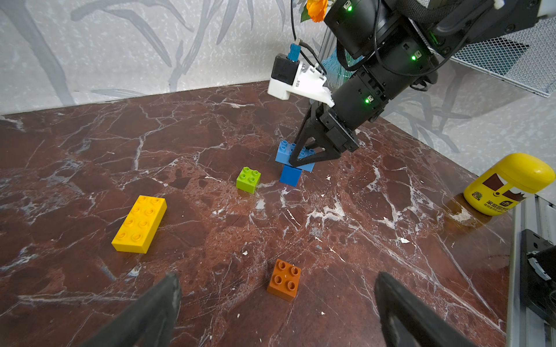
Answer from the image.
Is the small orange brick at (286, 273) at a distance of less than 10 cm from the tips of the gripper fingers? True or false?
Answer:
false
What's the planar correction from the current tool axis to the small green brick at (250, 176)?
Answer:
4.5 cm left, 6.4 cm down
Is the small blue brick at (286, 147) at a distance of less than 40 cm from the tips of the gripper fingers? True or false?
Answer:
true
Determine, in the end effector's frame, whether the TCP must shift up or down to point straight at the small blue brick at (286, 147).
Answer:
down
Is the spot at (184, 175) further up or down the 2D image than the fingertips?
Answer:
up
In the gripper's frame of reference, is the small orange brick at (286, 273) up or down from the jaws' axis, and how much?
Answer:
11.9 cm down
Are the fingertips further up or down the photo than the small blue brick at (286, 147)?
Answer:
down
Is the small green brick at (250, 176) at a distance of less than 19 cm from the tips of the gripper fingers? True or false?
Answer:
false
